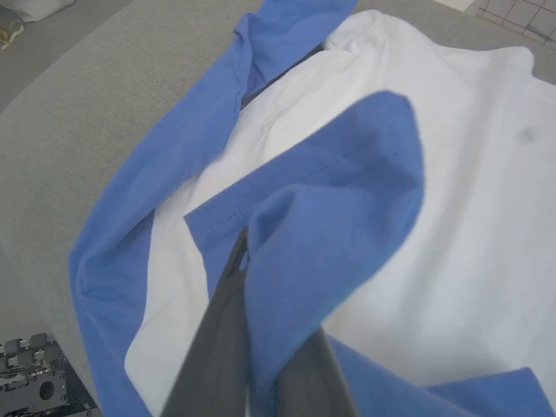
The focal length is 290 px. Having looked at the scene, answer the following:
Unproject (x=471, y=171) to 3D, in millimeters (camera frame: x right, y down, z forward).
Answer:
(128, -25, 200)

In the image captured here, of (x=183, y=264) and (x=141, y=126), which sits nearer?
(x=183, y=264)

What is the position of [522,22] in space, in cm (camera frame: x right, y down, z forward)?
(22.1, -16.8, 26.7)

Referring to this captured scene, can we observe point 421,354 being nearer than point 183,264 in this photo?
Yes

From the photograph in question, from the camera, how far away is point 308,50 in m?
0.255

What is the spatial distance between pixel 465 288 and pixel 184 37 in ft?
1.064

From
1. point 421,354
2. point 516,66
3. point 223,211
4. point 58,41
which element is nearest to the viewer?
point 223,211

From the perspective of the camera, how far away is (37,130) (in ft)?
0.862

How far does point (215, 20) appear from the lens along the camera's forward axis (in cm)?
29.3

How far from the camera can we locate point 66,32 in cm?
94.6

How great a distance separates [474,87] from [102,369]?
0.338m

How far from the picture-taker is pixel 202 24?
0.962 ft

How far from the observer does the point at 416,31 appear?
10.11 inches

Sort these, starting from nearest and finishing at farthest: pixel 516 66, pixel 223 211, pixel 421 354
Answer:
1. pixel 223 211
2. pixel 421 354
3. pixel 516 66

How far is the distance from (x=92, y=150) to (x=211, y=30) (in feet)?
0.557

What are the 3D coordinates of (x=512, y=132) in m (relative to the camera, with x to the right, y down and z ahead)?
(0.163, -0.053, 0.210)

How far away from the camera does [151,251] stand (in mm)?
202

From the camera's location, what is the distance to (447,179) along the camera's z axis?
19.9 centimetres

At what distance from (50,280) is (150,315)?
3.81 inches

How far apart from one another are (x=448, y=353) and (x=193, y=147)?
212mm

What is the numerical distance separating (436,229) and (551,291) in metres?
0.067

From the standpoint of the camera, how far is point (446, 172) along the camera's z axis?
20.1 centimetres

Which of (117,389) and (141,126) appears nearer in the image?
(117,389)
